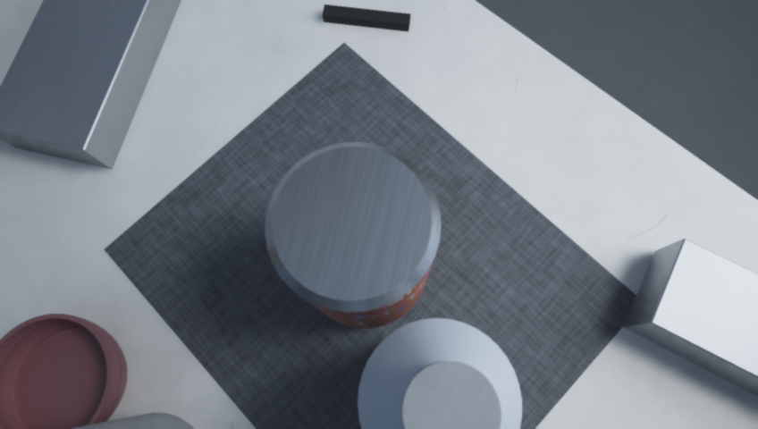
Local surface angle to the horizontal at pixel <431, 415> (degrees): 0 degrees
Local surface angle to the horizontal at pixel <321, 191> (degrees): 0 degrees
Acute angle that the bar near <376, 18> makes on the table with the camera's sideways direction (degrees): 9 degrees
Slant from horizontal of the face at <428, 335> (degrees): 57 degrees
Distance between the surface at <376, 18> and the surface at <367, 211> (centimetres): 20 cm
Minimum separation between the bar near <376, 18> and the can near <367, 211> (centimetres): 14 cm
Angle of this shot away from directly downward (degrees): 17 degrees
